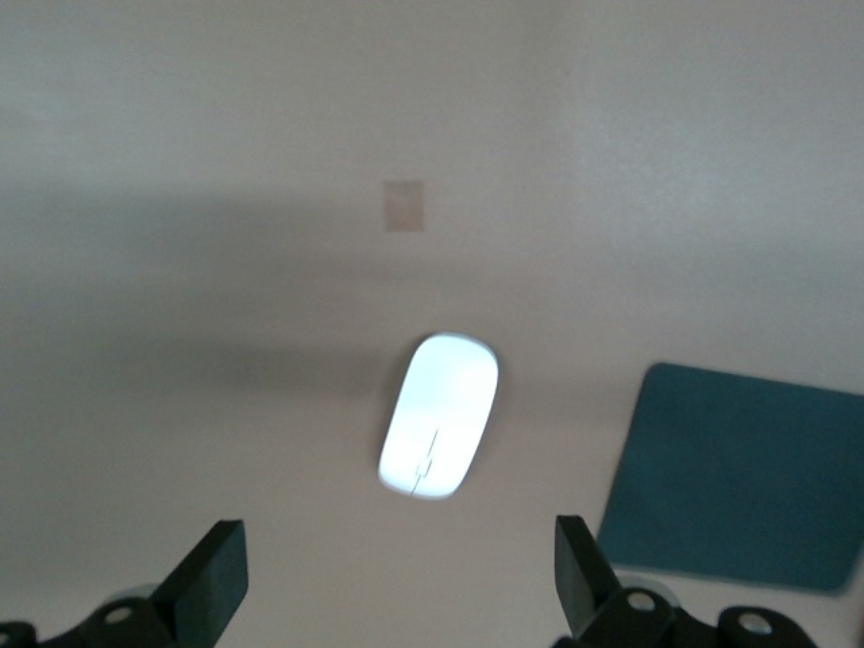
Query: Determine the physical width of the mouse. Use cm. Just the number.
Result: 6.0
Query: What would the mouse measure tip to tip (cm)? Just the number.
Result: 11.6
